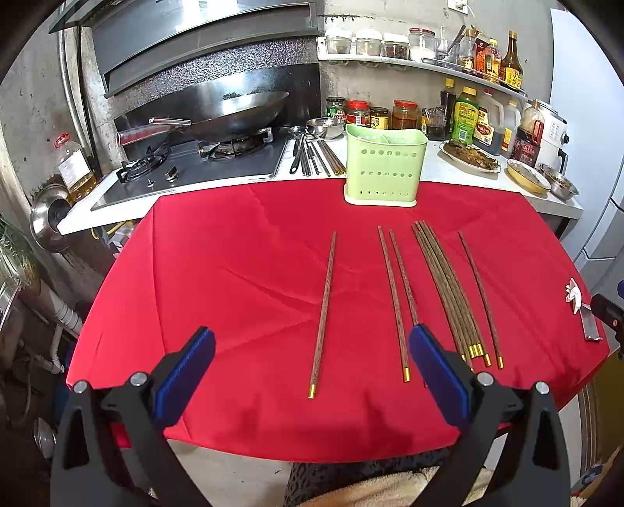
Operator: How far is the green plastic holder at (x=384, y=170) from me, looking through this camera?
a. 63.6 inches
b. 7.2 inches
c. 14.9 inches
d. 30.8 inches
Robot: c
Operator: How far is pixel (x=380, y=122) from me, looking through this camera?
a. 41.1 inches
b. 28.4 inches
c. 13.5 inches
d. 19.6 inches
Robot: b
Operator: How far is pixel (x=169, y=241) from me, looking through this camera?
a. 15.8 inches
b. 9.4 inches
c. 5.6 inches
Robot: a
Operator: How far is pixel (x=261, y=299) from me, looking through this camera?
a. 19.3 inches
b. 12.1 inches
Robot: b
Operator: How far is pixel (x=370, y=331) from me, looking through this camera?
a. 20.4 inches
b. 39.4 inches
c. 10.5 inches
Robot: c
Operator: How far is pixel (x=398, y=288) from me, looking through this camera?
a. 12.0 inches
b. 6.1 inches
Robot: a
